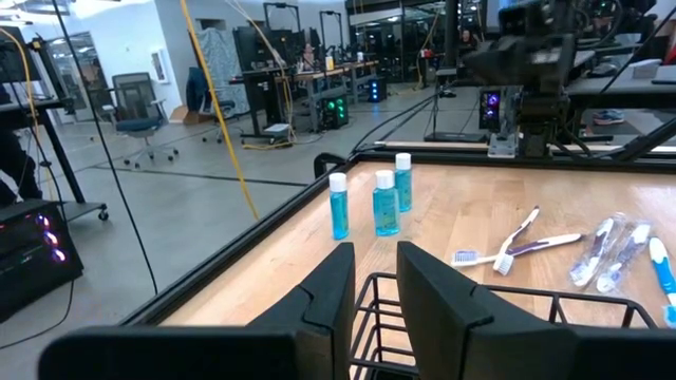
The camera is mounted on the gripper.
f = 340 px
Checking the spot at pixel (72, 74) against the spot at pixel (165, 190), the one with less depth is the spot at pixel (165, 190).
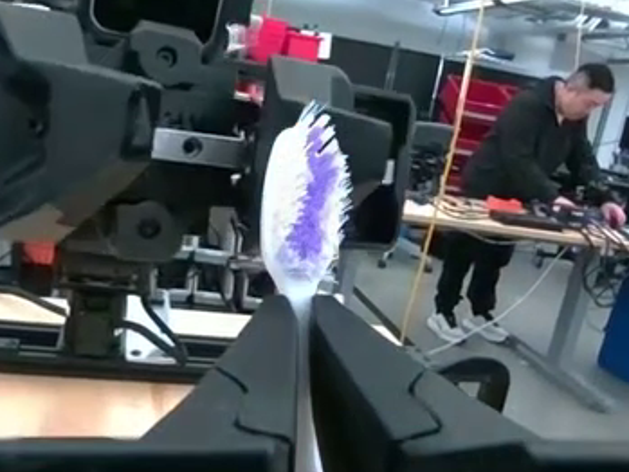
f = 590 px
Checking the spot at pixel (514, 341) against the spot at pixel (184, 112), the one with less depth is the spot at pixel (184, 112).
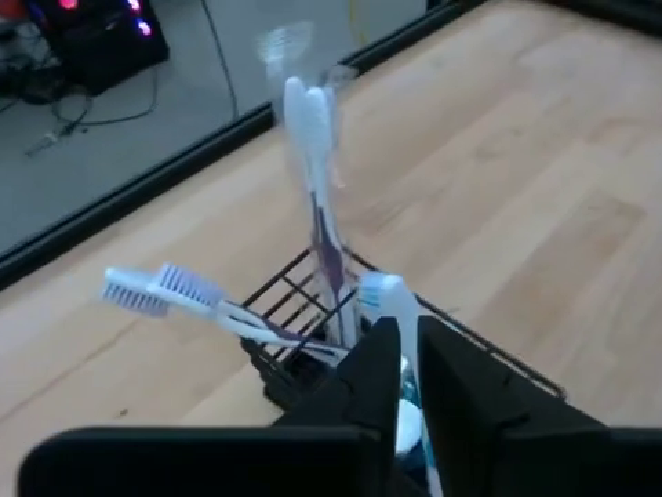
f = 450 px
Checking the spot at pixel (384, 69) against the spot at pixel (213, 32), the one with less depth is the spot at pixel (384, 69).
